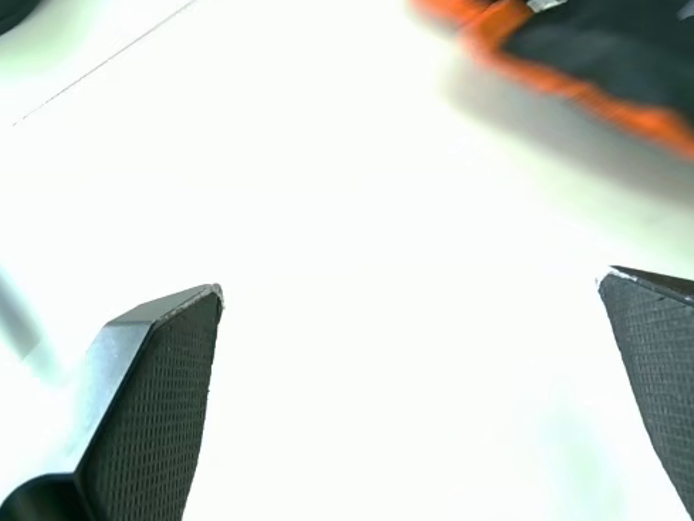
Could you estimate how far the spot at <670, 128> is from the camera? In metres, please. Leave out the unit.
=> 0.157
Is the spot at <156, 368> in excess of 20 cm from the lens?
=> No.
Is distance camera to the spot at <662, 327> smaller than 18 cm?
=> Yes.
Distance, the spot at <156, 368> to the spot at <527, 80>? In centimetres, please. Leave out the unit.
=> 15.8
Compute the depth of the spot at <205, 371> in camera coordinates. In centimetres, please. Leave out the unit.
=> 9.5
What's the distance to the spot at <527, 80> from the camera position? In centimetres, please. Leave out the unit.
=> 18.3
